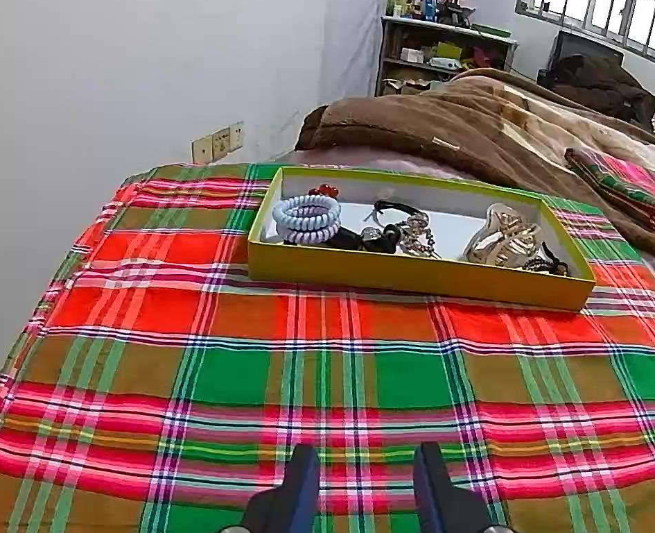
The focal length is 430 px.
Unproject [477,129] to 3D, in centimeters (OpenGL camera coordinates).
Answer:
(25.9, 25.4, -70.6)

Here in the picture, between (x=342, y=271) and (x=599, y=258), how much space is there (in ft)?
0.954

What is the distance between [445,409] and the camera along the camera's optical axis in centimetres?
22.9

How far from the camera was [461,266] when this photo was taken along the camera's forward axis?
0.298 m

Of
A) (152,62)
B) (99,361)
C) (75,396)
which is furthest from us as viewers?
(152,62)

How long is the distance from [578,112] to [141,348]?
1.785 metres

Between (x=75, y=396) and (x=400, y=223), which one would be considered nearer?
(x=75, y=396)

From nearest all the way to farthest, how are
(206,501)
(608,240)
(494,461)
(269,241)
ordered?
(206,501) → (494,461) → (269,241) → (608,240)

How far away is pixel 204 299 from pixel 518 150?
64.5 cm

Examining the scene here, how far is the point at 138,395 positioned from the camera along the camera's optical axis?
0.744 feet

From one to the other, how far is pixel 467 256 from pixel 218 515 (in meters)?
0.267

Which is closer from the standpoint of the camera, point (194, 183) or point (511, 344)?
point (511, 344)

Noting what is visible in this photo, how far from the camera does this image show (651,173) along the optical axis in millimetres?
830

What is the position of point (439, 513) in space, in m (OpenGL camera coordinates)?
(0.024, -0.053, -0.079)

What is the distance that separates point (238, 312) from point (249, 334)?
0.074ft

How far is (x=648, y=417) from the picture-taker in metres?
0.223

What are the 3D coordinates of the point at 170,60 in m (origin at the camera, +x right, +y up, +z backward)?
(-0.419, 0.564, -0.991)

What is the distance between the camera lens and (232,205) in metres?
0.421

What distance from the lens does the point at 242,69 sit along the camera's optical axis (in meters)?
1.279

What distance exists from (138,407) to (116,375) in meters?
0.033

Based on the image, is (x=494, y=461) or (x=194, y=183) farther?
(x=194, y=183)

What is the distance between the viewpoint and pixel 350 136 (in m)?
0.606

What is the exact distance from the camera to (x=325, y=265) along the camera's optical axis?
307 mm
